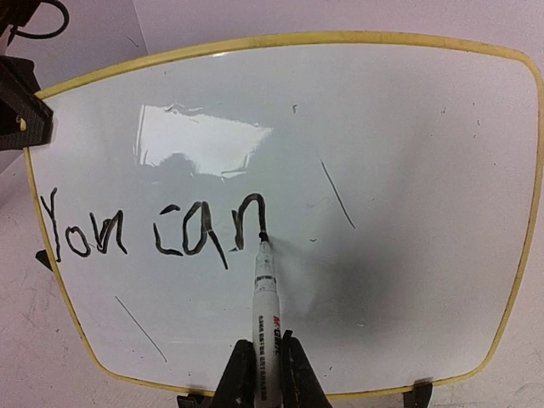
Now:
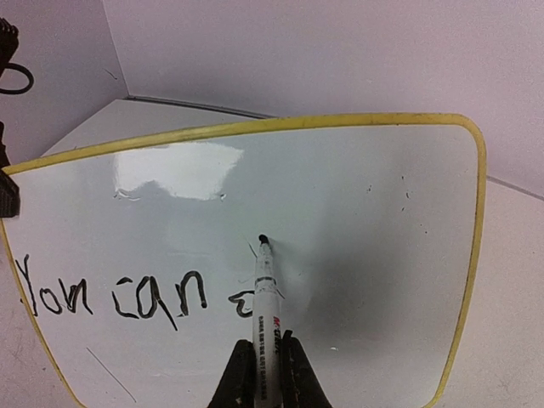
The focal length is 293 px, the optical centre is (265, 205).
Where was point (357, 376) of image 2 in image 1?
[417, 326]
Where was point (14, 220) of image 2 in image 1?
[43, 149]
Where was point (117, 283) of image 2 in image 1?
[161, 212]
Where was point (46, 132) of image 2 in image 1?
hidden
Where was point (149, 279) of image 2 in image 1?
[200, 205]
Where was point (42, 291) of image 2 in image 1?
[68, 230]
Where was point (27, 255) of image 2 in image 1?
[55, 188]
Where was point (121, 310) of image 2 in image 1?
[163, 246]
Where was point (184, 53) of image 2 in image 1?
[212, 18]
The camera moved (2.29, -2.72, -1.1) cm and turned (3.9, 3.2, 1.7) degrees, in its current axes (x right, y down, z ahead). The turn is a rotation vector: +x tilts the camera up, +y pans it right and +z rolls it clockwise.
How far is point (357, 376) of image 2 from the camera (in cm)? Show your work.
In image 1: (417, 326)
Lens distortion: too large to triangulate
Depth by eye ≈ 14.4 cm
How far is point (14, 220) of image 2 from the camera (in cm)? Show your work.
In image 1: (43, 149)
Lens distortion: too large to triangulate
Depth by eye ≈ 13.3 cm
